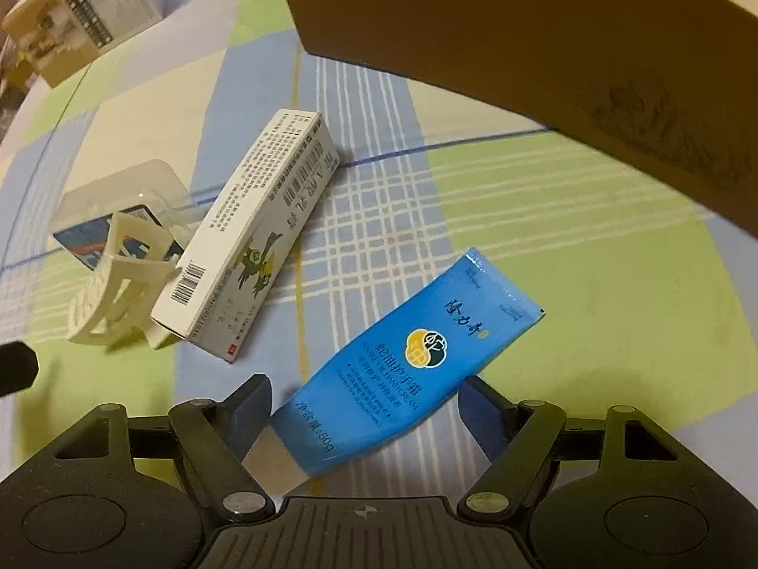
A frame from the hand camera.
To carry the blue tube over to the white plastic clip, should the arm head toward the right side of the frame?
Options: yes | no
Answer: no
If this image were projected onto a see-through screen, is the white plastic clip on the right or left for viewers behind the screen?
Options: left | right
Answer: right
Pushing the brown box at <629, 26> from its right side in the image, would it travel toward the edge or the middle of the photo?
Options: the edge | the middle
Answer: the middle
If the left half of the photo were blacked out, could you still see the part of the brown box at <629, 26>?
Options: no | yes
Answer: yes
